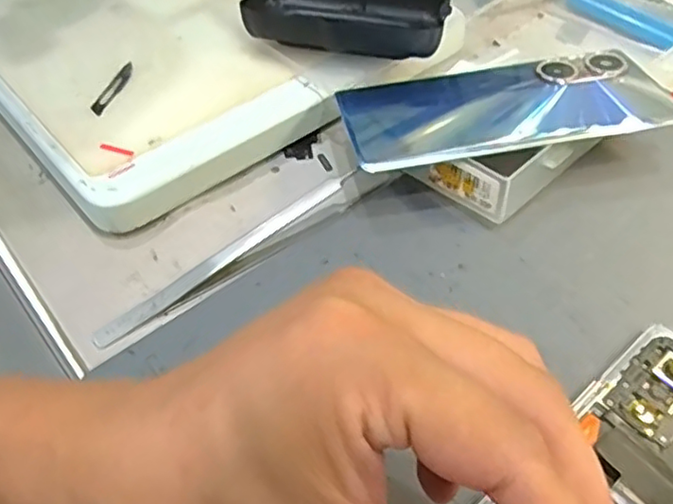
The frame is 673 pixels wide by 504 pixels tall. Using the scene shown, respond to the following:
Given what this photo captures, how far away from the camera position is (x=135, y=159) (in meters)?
0.30

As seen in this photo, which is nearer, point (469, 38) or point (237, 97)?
point (237, 97)

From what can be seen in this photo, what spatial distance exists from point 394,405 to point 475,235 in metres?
0.19

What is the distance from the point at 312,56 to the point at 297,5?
0.109ft

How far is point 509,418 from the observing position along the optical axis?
123mm

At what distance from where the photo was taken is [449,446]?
0.391ft

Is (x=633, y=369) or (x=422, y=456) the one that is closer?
(x=422, y=456)

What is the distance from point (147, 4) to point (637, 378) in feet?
1.14

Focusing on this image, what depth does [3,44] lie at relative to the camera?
1.214 ft

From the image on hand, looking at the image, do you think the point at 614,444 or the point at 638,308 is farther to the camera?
the point at 638,308

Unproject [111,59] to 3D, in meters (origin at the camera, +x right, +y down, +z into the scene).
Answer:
(-0.125, -0.107, 0.346)

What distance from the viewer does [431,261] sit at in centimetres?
28.3

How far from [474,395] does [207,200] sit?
0.22 metres

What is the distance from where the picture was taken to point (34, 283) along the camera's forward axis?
284 millimetres

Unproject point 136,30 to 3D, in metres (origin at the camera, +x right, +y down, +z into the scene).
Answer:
(-0.120, -0.132, 0.374)

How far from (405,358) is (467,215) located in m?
0.20

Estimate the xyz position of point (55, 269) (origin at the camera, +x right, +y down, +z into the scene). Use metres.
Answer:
(-0.130, 0.008, 0.289)

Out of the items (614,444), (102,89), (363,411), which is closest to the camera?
(363,411)

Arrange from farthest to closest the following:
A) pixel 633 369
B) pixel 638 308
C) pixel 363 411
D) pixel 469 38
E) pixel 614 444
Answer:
pixel 469 38
pixel 638 308
pixel 633 369
pixel 614 444
pixel 363 411

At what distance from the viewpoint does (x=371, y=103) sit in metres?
0.34

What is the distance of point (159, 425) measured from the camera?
0.481 ft

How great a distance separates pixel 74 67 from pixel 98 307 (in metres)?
0.15

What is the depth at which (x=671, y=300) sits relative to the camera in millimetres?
275
